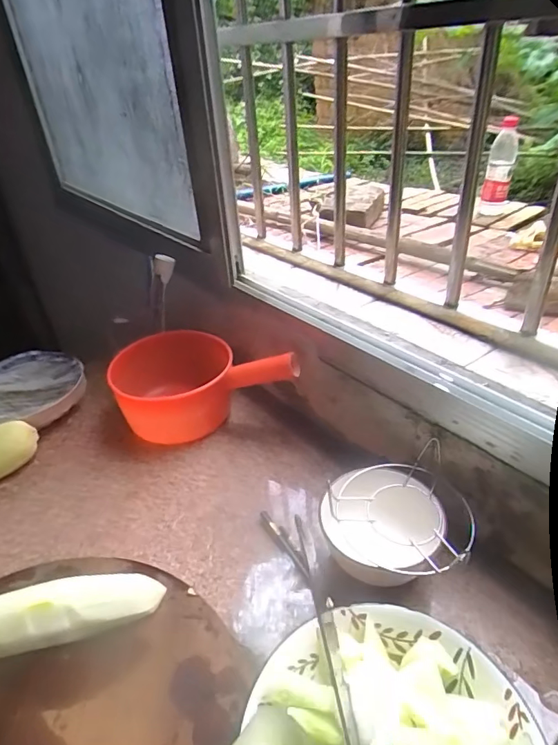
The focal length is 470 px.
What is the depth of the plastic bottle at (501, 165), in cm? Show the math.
Opposite edges: (512, 115), (488, 215)
Physical size ≈ 25.2 cm
Size in pixels = √((512 − 488)² + (215 − 115)²) = 103 px
Depth = focal length × physical size / size in pixels = 470 × 25.2 / 103 = 115.0 cm
